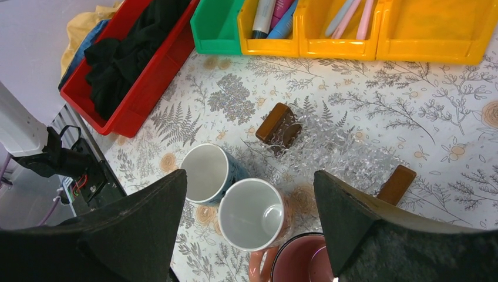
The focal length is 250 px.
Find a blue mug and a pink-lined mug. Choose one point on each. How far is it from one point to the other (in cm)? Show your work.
Blue mug: at (213, 168), depth: about 38.3 cm
Pink-lined mug: at (255, 211), depth: about 36.7 cm
Offset in the image plane: about 8.7 cm
Depth offset = 38.3 - 36.7 = 1.6 cm
Straight-line distance = sqrt(offset in the image plane^2 + depth offset^2) = sqrt(8.7^2 + 1.6^2) = 8.8 cm
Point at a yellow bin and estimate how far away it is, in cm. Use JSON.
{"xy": [263, 47], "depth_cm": 46.6}
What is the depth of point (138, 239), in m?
0.087
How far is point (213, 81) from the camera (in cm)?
54.7
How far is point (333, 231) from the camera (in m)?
0.113
